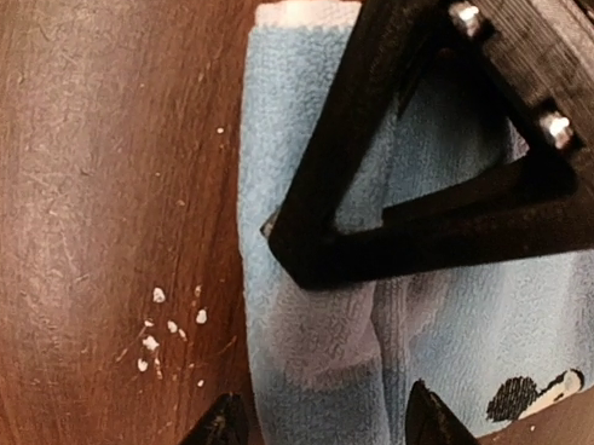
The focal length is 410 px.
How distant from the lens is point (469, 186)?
0.085m

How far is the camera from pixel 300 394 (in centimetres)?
9.3

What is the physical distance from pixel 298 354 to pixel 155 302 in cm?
4.2

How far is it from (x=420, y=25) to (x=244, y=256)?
6.5 centimetres

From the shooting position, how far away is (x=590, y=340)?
0.415 ft

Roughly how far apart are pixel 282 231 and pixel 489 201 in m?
0.043

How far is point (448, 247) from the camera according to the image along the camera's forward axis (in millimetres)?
70

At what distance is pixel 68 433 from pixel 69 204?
75 mm

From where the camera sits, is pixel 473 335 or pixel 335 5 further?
pixel 473 335

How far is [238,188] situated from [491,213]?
0.059 m

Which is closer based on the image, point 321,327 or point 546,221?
point 546,221

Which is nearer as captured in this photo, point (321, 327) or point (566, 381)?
point (321, 327)

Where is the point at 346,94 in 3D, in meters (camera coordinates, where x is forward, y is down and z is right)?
(0.067, -0.022, 0.008)

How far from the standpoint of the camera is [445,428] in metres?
0.073

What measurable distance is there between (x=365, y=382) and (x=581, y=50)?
0.085m

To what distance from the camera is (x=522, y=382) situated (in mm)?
121

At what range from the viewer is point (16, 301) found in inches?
3.80

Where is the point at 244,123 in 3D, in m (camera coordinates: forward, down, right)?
(0.095, -0.023, -0.012)

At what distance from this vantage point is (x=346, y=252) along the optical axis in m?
0.082

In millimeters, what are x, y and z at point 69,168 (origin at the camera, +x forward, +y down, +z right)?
(94, -13, -59)

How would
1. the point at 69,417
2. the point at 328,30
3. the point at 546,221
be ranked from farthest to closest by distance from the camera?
the point at 69,417, the point at 328,30, the point at 546,221

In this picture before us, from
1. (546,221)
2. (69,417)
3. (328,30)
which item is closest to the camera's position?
(546,221)

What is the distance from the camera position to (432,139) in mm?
105
